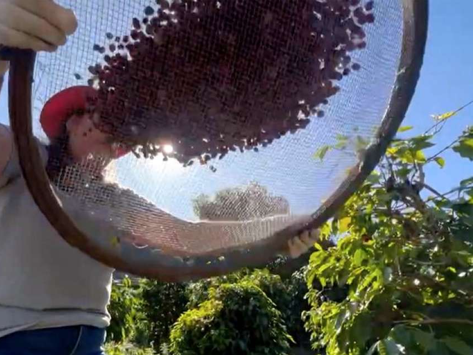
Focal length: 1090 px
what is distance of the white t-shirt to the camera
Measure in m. 3.00
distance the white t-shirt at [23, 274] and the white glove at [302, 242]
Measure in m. 0.78
